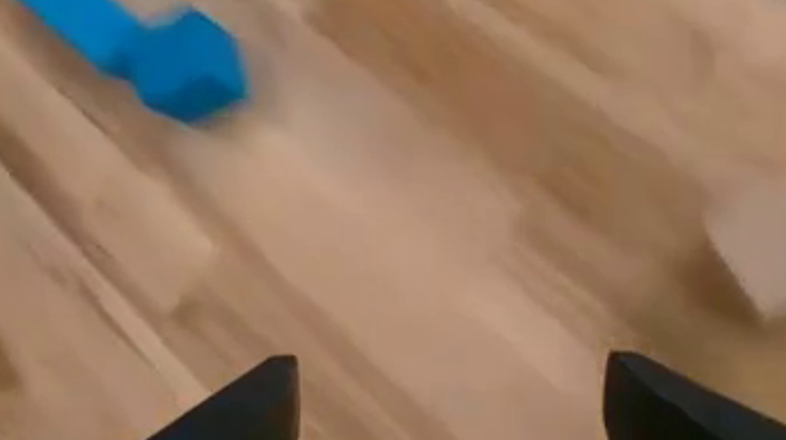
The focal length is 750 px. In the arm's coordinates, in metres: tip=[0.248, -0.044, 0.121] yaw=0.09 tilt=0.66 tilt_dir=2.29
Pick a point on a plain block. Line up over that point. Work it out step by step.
Plain block: pixel (780, 253)
Going straight down, the gripper lands at: (605, 380)
Error right in the picture ≈ 0.050 m
Error up in the picture ≈ 0.035 m
Picture right, in the arm's axes = (cos(yaw), sin(yaw)) = (cos(0.09), sin(0.09)) = (0.996, 0.090)
Picture up, in the arm's axes = (-sin(yaw), cos(yaw)) = (-0.090, 0.996)
Move = error right × picture right + error up × picture up = 0.050 × (0.996, 0.090) + 0.035 × (-0.090, 0.996) = (0.047, 0.039) m
Goal = tip + move = (0.248, -0.044) + (0.047, 0.039) = (0.295, -0.005) m
Distance to move = √(0.047² + 0.039²) = 0.061 m
Lined up before the move (within 0.02 m)? 0.061 ≥ 0.02, so no
